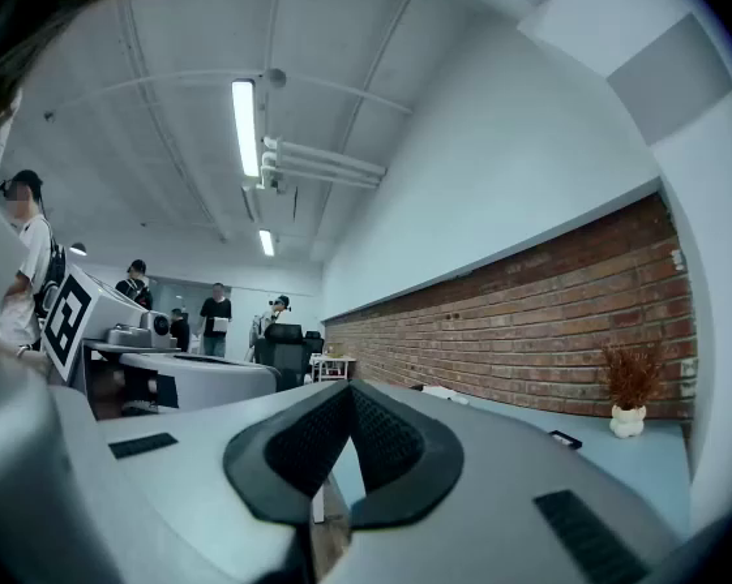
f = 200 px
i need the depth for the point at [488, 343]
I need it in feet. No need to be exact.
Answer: 3 ft
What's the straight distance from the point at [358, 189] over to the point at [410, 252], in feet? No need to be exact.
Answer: 6 ft
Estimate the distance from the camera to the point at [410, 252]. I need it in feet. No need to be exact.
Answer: 5 ft
